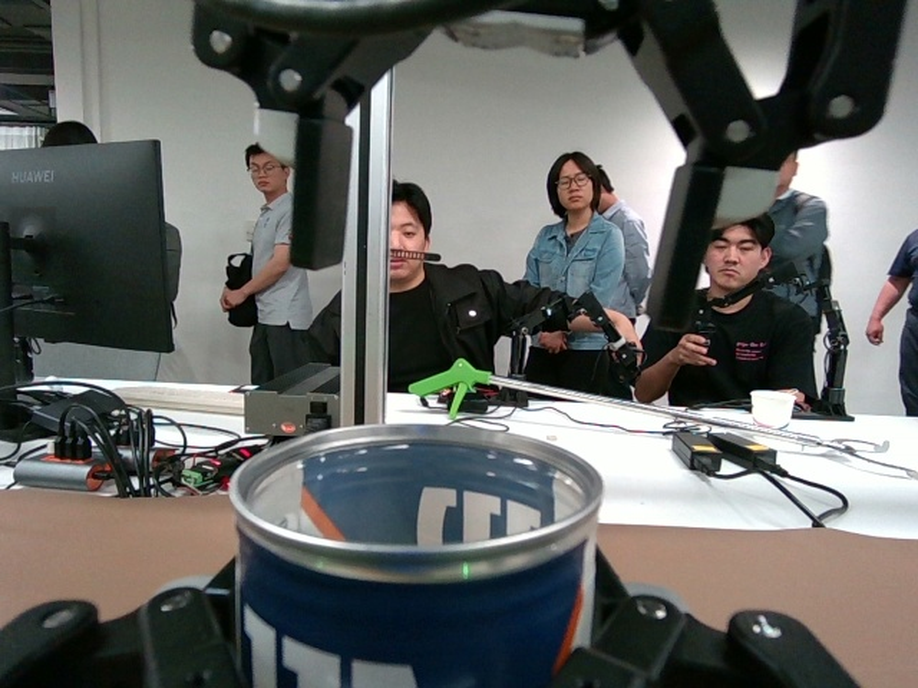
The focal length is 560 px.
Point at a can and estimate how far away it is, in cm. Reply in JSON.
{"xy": [416, 555], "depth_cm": 8.1}
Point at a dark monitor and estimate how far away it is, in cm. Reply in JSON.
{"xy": [81, 207], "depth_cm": 84.1}
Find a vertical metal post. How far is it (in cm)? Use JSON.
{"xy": [365, 293], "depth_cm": 53.1}
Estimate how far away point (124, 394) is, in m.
1.086
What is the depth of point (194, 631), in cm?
9.7
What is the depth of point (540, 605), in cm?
9.1
